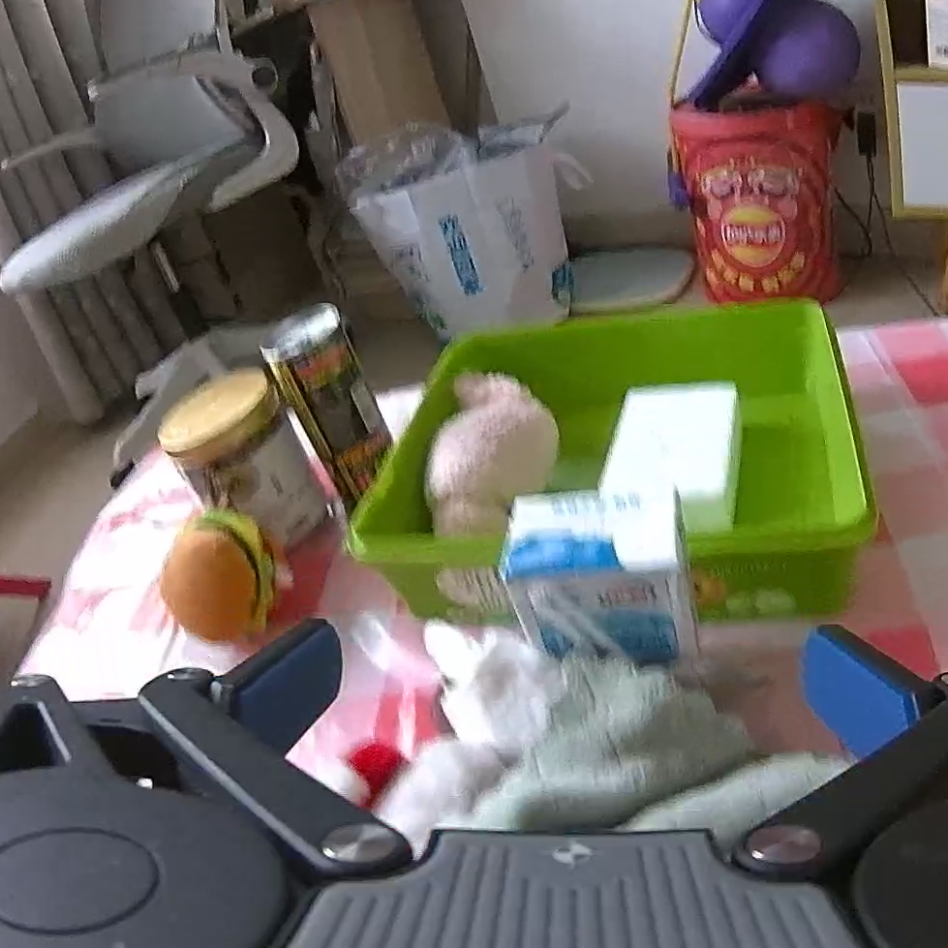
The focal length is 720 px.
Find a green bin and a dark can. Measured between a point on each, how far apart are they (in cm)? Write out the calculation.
Green bin: pixel (804, 486), depth ≈ 39.8 cm
Dark can: pixel (314, 364), depth ≈ 40.5 cm
Difference across the image ≈ 29.3 cm
Depth difference = 40.5 - 39.8 = 0.7 cm
Total distance = sqrt(difference across the image^2 + depth difference^2) = sqrt(29.3^2 + 0.7^2) = 29.3 cm
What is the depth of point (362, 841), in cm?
5.6
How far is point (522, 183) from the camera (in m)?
1.14
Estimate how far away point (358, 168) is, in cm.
115.0
